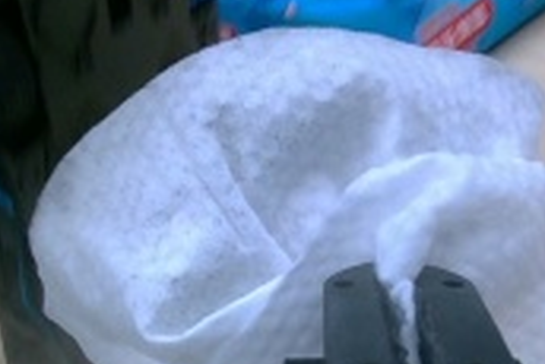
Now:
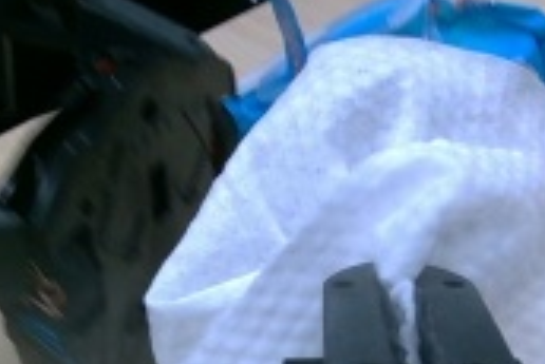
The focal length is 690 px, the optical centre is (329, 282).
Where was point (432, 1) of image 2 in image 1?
out of view
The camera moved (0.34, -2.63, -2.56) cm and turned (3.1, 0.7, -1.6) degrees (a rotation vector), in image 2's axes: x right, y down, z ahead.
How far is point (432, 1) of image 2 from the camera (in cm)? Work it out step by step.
Same point in image 1: out of view, so can't triangulate
Depth by eye ≈ 35.4 cm
